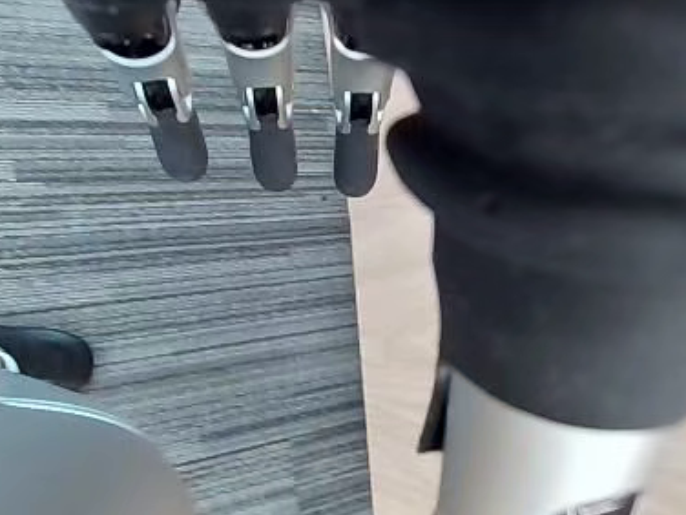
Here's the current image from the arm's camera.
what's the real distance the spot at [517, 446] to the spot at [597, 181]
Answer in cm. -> Just about 3.3 centimeters.
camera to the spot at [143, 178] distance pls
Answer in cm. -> I'd say 59.9 centimeters.
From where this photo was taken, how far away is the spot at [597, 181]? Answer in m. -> Roughly 0.051 meters from the viewpoint.
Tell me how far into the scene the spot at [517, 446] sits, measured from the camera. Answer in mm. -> About 66 millimeters.
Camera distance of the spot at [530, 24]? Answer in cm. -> About 4.4 centimeters.
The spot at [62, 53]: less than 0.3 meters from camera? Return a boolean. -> false
